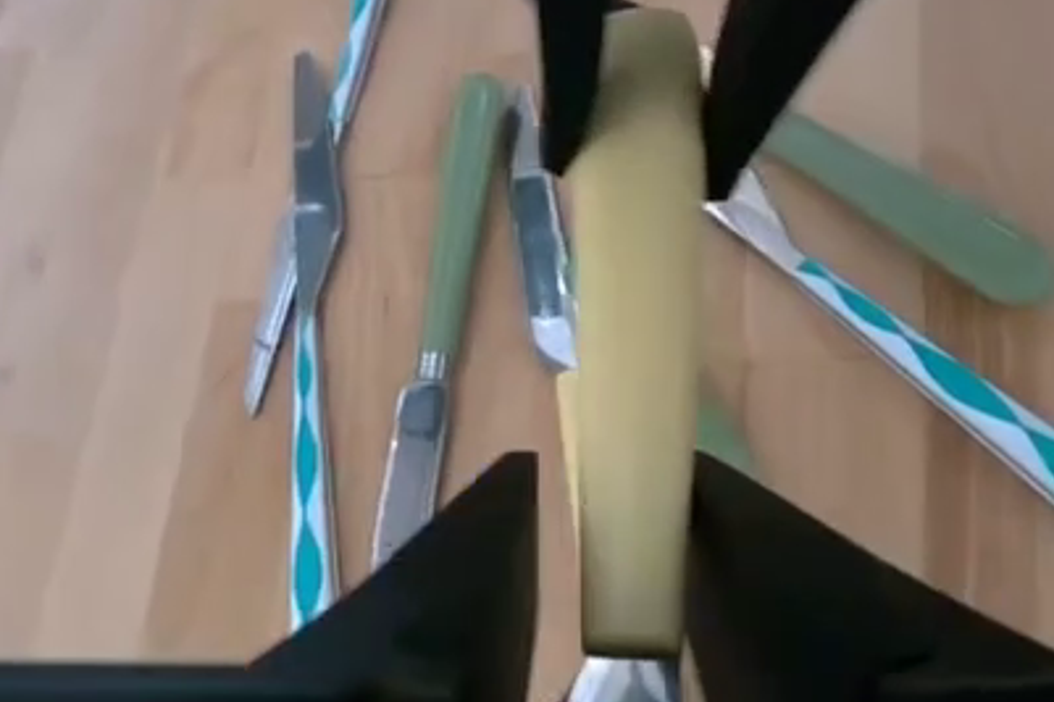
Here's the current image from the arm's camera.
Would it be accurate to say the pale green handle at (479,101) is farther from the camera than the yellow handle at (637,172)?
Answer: yes
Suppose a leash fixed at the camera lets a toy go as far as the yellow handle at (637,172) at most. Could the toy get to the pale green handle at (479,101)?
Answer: no
